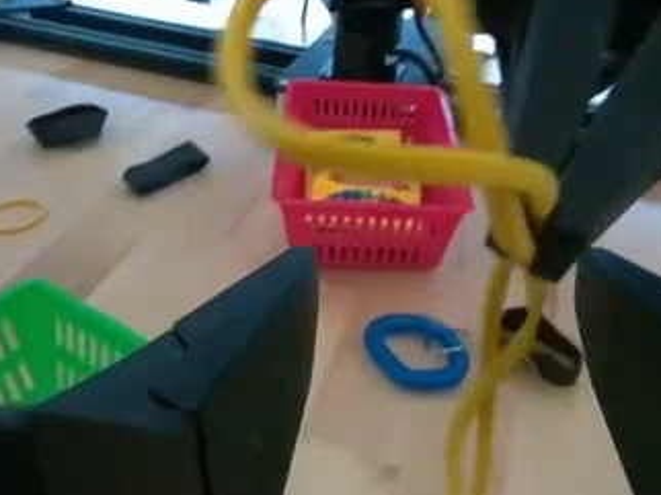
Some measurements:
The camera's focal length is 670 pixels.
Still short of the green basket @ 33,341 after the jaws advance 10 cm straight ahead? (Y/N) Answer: Y
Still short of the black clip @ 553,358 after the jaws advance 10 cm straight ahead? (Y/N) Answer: Y
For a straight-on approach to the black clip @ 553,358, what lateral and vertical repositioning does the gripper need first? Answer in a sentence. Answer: Shift 7.6 cm right and 15.6 cm down.
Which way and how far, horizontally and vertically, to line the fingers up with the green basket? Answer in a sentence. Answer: Translate 16.7 cm left and 12.0 cm down.
